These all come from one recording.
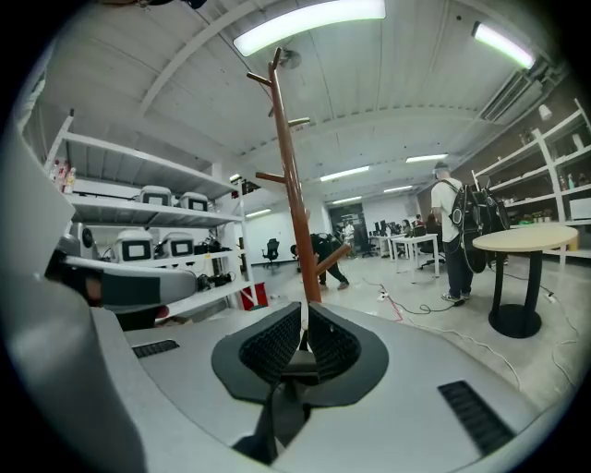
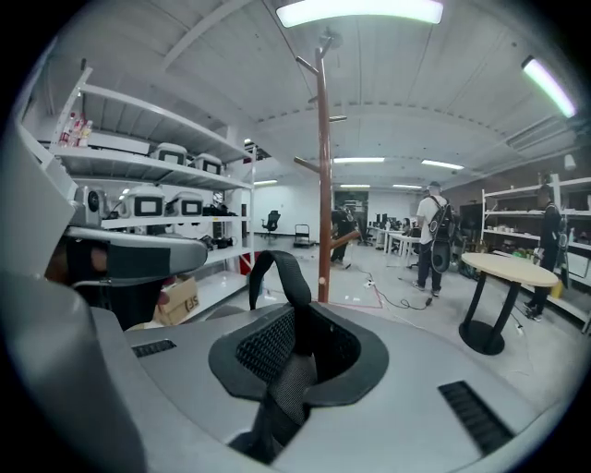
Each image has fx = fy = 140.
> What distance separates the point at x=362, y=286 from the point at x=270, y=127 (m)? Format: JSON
{"value_m": 3.03}
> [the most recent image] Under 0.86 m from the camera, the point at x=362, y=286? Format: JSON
{"value": false}
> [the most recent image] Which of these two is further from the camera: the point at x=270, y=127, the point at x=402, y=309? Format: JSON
{"value": "point at x=270, y=127"}
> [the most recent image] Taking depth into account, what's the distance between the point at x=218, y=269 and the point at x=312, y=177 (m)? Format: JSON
{"value_m": 4.18}
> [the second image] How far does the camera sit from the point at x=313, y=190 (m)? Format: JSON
{"value_m": 4.79}
